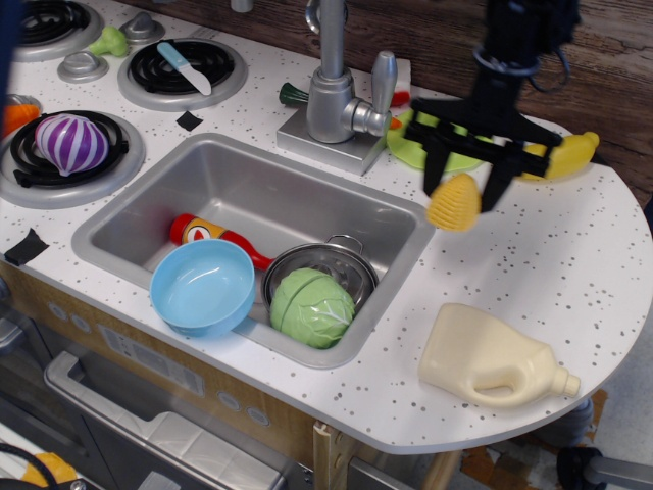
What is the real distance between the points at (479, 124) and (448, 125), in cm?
2.5
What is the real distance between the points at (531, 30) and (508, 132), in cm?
6.9
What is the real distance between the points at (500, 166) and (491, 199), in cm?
2.7
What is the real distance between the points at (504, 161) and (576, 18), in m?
0.094
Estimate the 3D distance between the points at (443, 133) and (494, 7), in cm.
8.3
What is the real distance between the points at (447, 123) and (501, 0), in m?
0.088
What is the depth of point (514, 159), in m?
0.405
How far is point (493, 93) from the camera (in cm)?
38.4
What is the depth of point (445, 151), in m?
0.415
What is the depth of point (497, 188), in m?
0.420
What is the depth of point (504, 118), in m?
0.392
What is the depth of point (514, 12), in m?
0.352
